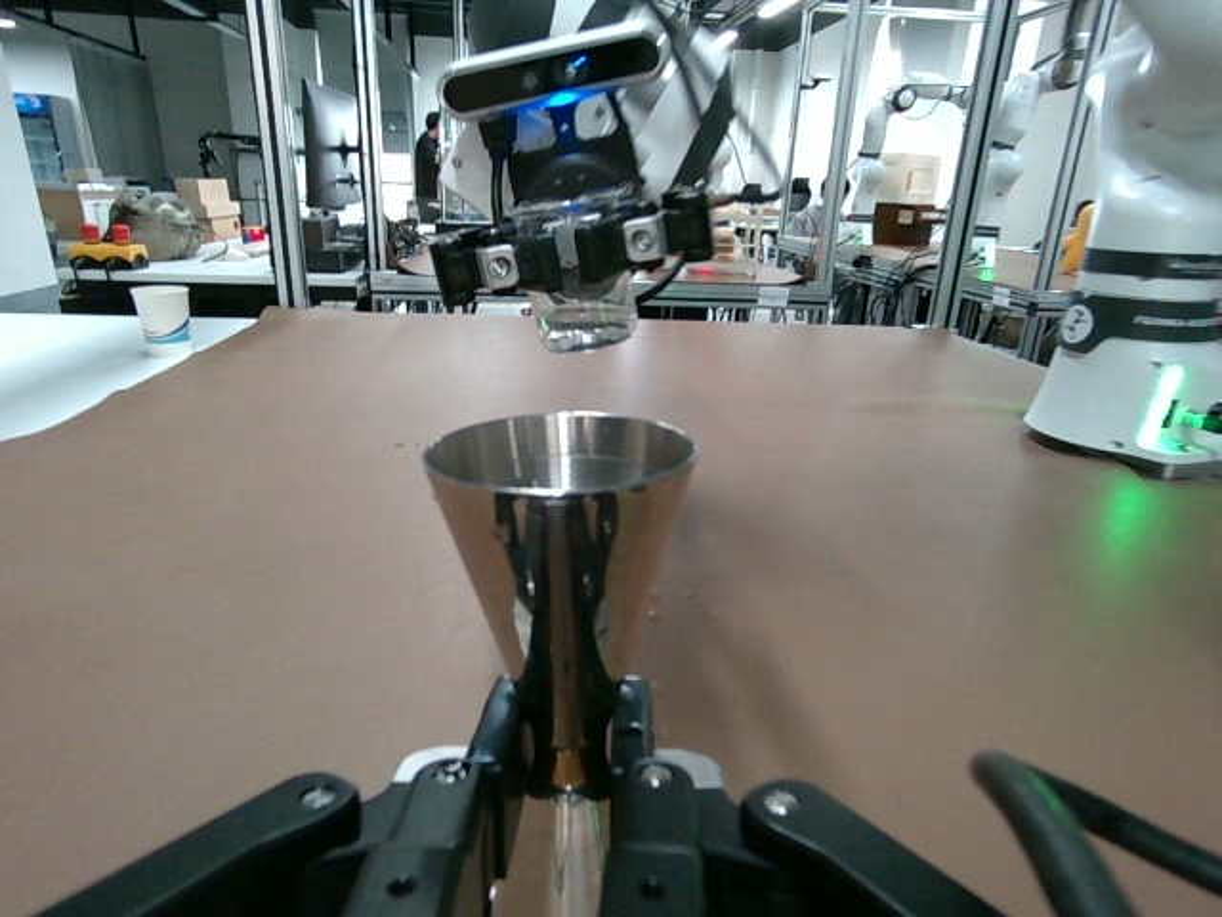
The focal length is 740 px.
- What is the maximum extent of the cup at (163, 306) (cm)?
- Approx. 9.3 centimeters
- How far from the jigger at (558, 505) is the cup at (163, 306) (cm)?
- Approx. 106.5 centimeters
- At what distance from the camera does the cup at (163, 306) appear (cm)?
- Approx. 96.7 centimeters
